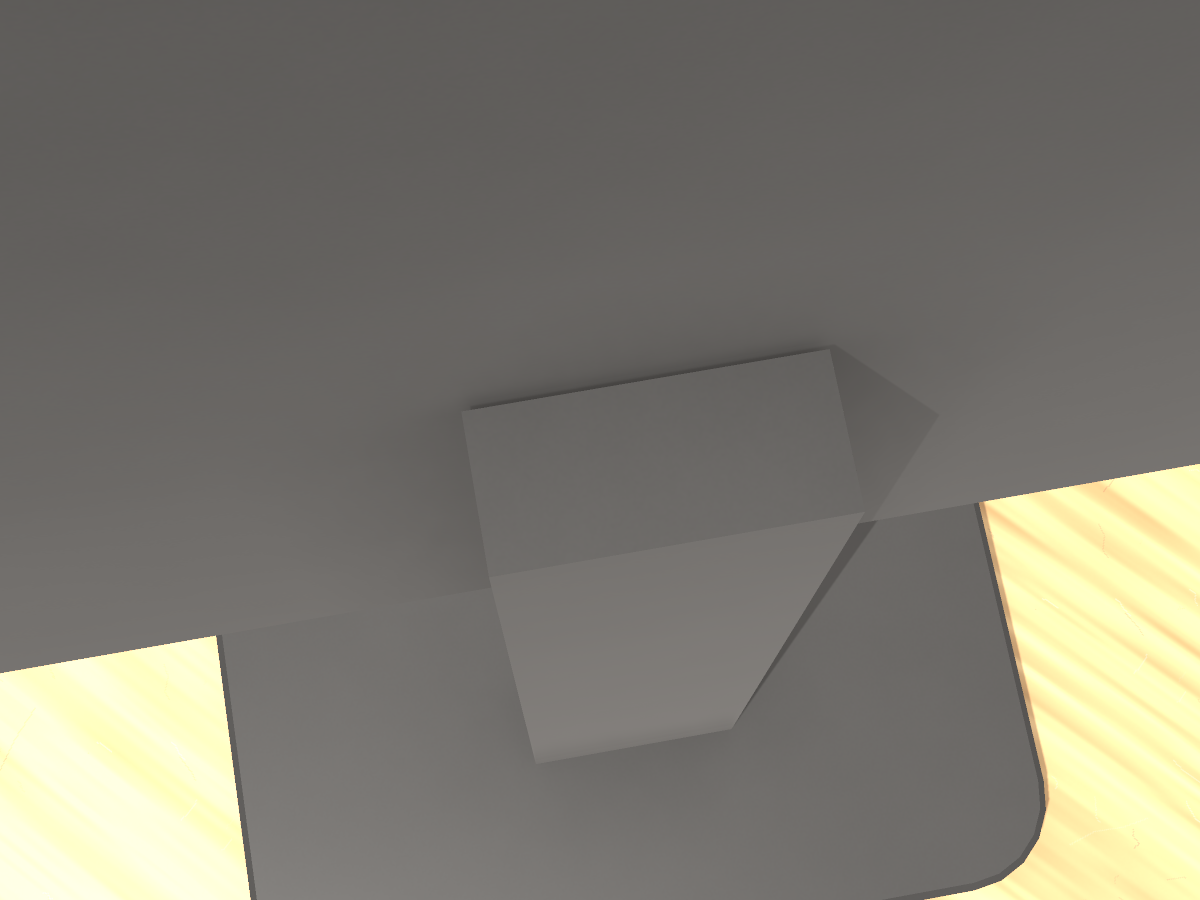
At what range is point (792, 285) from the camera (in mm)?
263

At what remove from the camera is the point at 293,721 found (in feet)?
1.79

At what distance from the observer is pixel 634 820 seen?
53.8cm

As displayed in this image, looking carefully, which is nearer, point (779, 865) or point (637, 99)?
point (637, 99)

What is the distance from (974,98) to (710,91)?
3.2 cm

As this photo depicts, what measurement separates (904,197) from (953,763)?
0.33m

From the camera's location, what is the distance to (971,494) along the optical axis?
422 mm

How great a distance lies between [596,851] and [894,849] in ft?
0.27

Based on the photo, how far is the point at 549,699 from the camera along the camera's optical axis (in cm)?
41.8

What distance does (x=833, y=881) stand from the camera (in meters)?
0.54

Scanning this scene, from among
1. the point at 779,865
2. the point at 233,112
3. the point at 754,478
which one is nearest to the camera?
the point at 233,112

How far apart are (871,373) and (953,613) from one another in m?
0.25

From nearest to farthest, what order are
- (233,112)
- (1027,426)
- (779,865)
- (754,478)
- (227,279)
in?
(233,112) < (227,279) < (754,478) < (1027,426) < (779,865)

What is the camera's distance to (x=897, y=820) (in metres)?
0.54

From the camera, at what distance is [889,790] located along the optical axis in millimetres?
541

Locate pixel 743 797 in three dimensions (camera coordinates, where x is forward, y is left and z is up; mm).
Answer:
(540, -39, -95)

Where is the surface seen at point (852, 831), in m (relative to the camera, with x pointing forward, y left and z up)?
(0.538, -0.069, -0.104)

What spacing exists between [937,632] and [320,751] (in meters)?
0.17

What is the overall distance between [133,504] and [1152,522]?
1.151 feet

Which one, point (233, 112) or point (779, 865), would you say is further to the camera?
point (779, 865)

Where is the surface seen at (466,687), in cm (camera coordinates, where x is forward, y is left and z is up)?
(54.7, 3.7, -6.6)

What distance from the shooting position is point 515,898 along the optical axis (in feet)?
1.75
